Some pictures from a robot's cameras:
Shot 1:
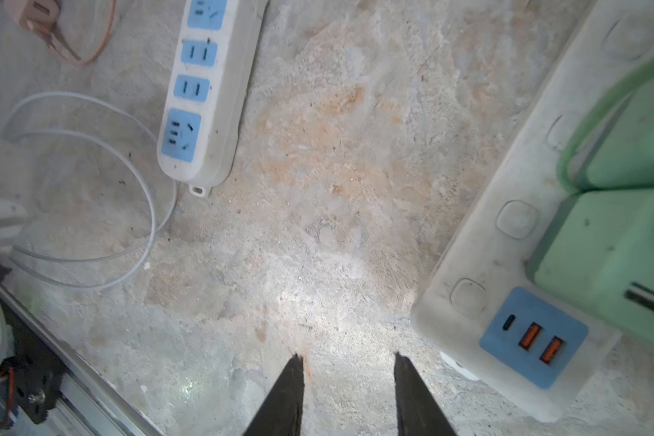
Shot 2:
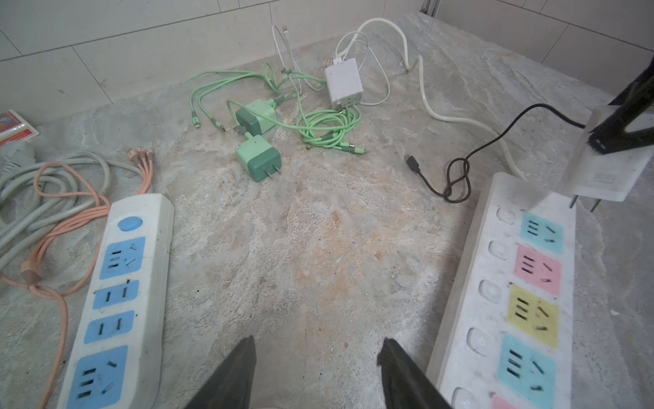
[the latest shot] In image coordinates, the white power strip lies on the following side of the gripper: left.
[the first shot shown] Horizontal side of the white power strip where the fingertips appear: right
